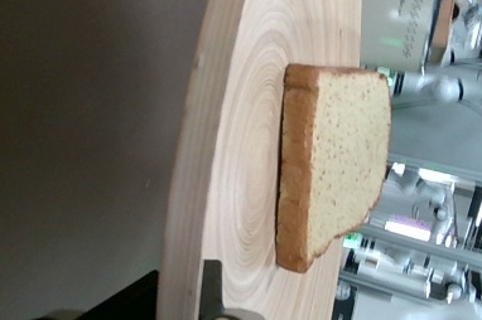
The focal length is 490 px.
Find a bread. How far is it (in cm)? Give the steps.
Pixel: (337, 114)
Edge pixels: (329, 246), (339, 68)
Span in the image = sqrt((339 - 329)^2 + (246 - 68)^2) = 178 px
Actual span ≈ 10.0 cm
Distance = focal length * actual span / span in the image = 490 * 10.0 / 178 = 27.5 cm
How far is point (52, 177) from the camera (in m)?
0.24
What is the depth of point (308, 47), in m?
0.27
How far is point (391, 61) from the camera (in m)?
0.83
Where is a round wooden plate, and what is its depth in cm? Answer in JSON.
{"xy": [284, 6], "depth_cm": 22.0}
